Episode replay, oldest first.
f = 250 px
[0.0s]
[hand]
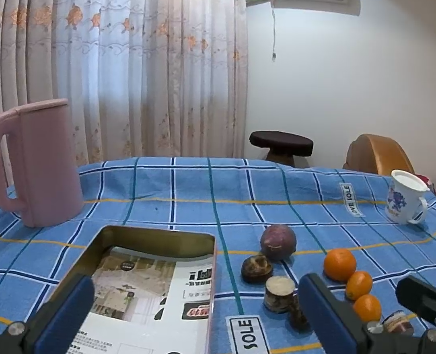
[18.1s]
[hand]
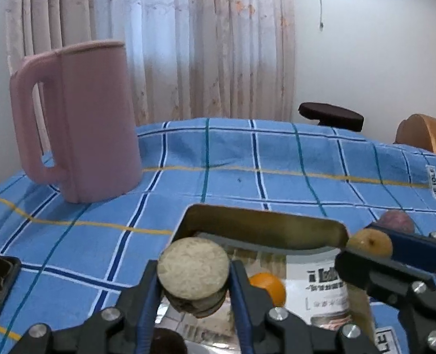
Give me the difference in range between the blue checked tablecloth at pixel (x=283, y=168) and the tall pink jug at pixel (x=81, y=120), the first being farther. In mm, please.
125 millimetres farther.
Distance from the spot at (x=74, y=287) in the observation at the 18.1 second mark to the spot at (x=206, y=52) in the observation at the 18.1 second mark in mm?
My estimate is 1371 millimetres.
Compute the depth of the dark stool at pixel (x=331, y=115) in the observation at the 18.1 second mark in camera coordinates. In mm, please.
Roughly 1890 millimetres.
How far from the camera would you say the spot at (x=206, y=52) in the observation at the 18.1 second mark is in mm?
1279 millimetres from the camera.
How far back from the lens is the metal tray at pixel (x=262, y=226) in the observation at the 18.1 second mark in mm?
The camera is 225 millimetres from the metal tray at pixel (x=262, y=226) in the observation at the 18.1 second mark.
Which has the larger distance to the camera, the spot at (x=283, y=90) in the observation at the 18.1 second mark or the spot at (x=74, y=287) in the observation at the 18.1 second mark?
I'd go with the spot at (x=283, y=90) in the observation at the 18.1 second mark.
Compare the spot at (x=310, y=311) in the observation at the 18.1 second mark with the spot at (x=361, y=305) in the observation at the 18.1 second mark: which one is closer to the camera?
I'd say the spot at (x=361, y=305) in the observation at the 18.1 second mark.
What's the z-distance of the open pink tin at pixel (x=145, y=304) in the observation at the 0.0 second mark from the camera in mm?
I'd estimate 229 millimetres.
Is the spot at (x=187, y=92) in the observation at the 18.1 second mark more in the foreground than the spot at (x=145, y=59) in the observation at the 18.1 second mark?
nope
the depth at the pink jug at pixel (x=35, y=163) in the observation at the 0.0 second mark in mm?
I'd say 320 millimetres.
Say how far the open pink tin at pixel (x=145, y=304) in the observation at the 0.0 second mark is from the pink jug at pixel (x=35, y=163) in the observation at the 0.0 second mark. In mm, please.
Close to 288 millimetres.
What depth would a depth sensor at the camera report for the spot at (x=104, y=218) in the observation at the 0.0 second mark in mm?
I'd estimate 392 millimetres.
